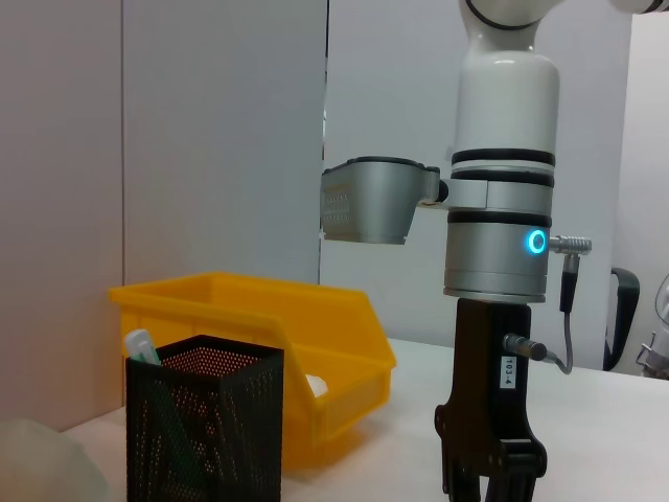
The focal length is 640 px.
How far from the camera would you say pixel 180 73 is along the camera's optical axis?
0.637 m

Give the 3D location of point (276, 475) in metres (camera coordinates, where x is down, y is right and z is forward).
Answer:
(0.147, -0.034, 0.426)

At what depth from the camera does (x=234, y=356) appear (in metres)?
0.439

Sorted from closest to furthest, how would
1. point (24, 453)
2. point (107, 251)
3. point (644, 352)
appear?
point (24, 453)
point (107, 251)
point (644, 352)

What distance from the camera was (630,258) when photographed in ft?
7.493

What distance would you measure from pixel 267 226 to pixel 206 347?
0.379m

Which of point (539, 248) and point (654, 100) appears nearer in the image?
point (539, 248)

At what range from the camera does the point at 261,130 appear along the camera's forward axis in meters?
0.781

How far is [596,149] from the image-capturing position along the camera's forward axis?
2.642ft

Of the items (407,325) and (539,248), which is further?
(407,325)

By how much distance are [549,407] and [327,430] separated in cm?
28.8

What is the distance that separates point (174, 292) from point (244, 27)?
0.322 meters

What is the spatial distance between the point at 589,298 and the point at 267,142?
0.458 m

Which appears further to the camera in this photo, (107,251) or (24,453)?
(107,251)

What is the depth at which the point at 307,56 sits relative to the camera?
87.3 cm

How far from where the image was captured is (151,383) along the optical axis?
0.382 m

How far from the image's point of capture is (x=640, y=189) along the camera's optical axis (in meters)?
2.258

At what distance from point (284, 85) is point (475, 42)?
1.624 ft

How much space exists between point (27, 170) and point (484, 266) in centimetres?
35.5

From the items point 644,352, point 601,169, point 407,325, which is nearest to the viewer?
point 601,169

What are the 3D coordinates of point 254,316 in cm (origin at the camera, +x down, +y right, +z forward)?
(4.7, -5.4, 47.6)

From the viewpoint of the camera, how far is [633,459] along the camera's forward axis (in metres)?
0.534

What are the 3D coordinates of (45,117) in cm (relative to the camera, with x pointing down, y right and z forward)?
(-10.6, -21.9, 50.0)
